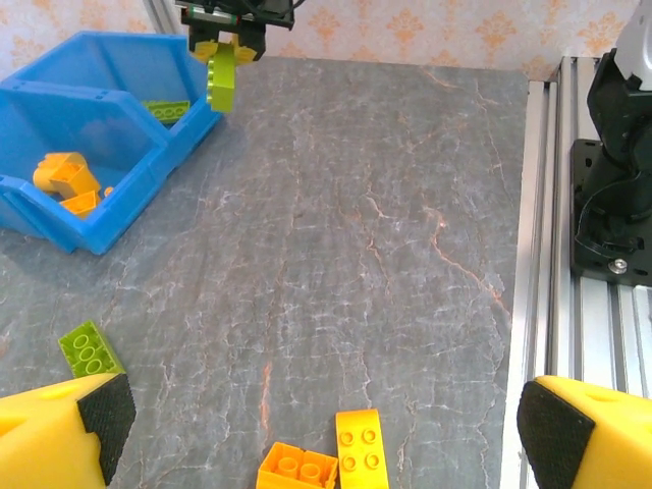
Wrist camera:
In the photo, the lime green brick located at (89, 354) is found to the left of the gripper.
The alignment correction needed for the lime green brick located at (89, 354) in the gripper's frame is 211 millimetres to the left and 169 millimetres down.
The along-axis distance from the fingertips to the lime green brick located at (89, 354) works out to 204 millimetres.
